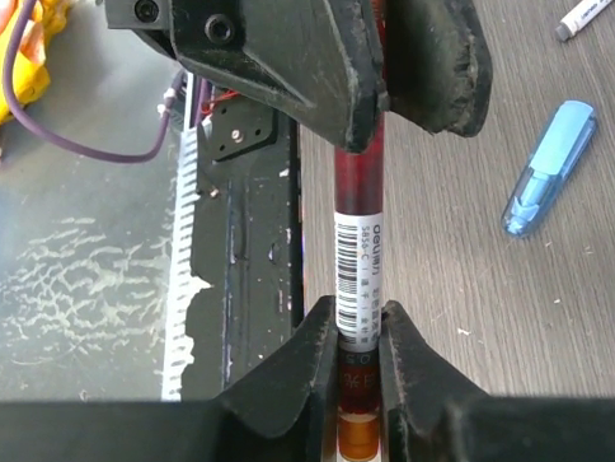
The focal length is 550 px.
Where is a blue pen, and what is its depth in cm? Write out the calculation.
Pixel: (567, 134)
Endpoints: (510, 233), (586, 103)
Span in the image = √((586 - 510)² + (233 - 103)²) = 151 px
Real span ≈ 8.9 cm
Depth = focal length × real span / span in the image = 550 × 8.9 / 151 = 32.4 cm
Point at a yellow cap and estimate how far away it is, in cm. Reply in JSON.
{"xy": [357, 427], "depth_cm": 12.5}
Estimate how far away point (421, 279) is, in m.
0.35
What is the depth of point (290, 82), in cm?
11.4
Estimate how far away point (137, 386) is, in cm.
44.5
